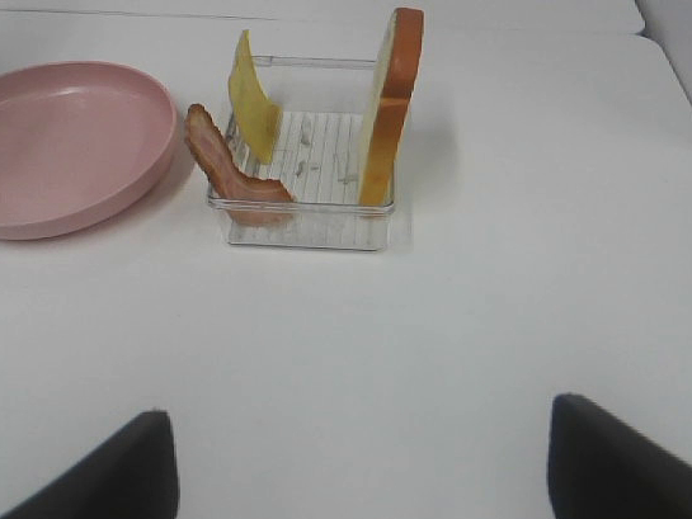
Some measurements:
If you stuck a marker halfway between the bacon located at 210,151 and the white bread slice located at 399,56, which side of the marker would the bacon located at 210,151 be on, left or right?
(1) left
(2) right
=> 1
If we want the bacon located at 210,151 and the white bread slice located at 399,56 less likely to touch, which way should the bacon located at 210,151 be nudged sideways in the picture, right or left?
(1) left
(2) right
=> 1
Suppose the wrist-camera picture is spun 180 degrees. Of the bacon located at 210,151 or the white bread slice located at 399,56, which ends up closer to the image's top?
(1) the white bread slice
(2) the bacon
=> 2
